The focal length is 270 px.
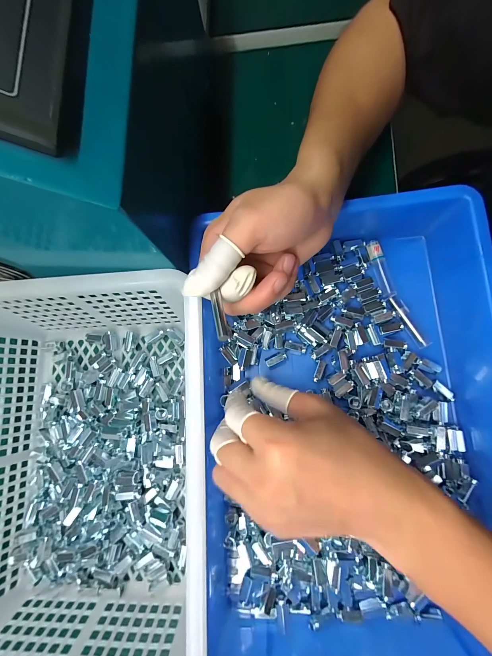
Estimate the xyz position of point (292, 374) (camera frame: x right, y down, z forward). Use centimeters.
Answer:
(4.7, 4.7, 26.8)

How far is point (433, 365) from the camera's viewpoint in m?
0.247

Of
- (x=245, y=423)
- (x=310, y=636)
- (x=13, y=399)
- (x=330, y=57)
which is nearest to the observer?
(x=245, y=423)

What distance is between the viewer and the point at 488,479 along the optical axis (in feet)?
0.705

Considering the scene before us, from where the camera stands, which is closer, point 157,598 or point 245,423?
point 245,423

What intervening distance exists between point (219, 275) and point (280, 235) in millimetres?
44

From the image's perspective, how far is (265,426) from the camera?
0.159m

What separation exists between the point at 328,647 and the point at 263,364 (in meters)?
0.223

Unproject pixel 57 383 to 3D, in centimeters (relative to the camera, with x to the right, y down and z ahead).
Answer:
(-20.8, 6.2, 29.3)

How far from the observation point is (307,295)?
26.9 cm

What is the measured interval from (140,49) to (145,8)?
147mm

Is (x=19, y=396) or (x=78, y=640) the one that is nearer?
(x=78, y=640)

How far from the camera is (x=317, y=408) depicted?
18.1 centimetres

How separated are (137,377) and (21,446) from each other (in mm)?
133

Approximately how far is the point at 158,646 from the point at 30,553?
0.148 m

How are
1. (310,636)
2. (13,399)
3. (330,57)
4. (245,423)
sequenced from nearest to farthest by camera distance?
(245,423), (310,636), (330,57), (13,399)

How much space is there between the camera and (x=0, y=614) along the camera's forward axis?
0.238 meters

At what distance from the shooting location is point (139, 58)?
33.1 centimetres

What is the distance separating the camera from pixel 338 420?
0.560 ft

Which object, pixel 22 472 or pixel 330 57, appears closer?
pixel 330 57

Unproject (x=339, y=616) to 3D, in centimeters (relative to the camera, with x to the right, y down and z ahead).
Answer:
(7.9, 24.1, 22.2)

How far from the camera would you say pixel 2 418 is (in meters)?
0.258

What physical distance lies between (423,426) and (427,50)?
31.0cm
